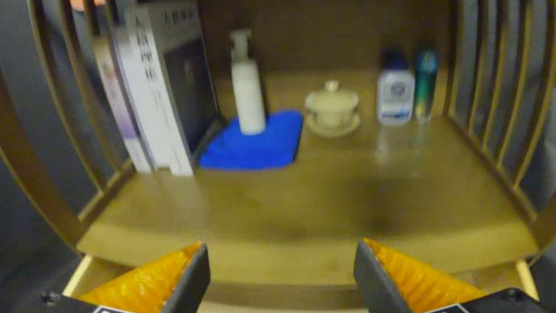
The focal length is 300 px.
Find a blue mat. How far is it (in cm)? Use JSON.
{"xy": [255, 143], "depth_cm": 45.7}
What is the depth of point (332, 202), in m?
0.339
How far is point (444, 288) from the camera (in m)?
0.086
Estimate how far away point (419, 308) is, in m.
0.078
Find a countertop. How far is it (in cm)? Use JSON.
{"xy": [314, 209], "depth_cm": 33.0}
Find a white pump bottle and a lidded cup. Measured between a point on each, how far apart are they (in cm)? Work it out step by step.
White pump bottle: pixel (247, 85), depth ~ 46.0 cm
Lidded cup: pixel (332, 108), depth ~ 44.0 cm
Difference across the image ~ 13.9 cm
Depth difference = 46.0 - 44.0 = 2.0 cm
Distance = sqrt(difference across the image**2 + depth difference**2) = sqrt(13.9**2 + 2.0**2) = 14.0 cm
